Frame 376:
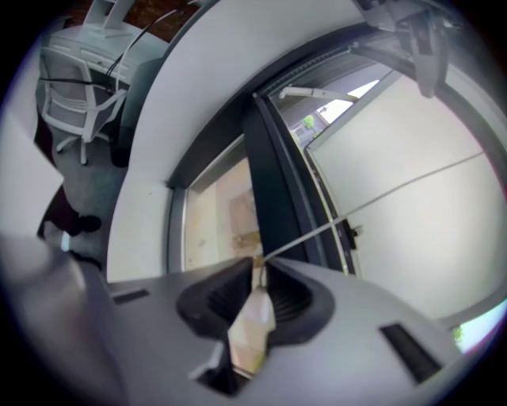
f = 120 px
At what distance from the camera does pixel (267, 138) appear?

Around 0.210 meters.

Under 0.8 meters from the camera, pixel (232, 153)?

Yes

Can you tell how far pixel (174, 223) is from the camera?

Roughly 0.582 meters.

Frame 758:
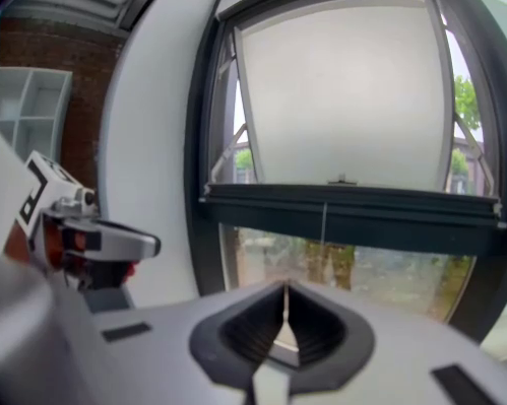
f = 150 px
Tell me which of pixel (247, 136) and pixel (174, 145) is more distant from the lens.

That would be pixel (247, 136).

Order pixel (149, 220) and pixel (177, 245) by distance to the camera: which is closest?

Pixel (149, 220) is closer to the camera.

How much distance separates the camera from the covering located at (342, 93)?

0.416 meters.

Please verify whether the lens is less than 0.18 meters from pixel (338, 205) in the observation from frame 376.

No

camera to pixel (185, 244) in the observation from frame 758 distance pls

0.550 meters, roughly.

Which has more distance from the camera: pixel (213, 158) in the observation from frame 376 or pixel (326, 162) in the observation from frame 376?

I'd go with pixel (213, 158) in the observation from frame 376.

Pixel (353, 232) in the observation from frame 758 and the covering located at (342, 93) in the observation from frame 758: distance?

~0.495 meters

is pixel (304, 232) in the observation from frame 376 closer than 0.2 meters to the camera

Yes

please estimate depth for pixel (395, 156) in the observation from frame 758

The depth is 0.394 meters.

